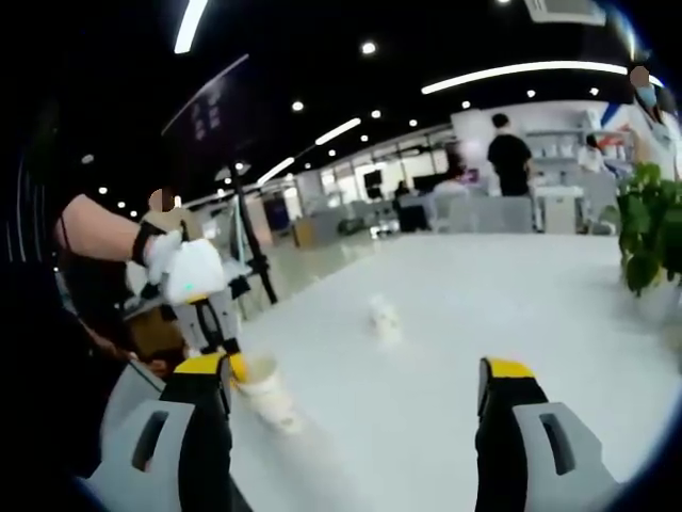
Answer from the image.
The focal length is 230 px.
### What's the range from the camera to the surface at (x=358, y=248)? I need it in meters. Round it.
about 4.73 meters

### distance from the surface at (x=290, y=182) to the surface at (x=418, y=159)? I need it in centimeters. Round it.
about 330 centimeters

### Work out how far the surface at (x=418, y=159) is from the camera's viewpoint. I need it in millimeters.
about 5195 millimeters

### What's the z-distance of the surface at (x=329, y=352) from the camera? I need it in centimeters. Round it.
about 44 centimeters

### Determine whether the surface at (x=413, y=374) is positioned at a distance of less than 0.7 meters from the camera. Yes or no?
yes

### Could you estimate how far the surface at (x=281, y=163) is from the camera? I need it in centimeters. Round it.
about 520 centimeters

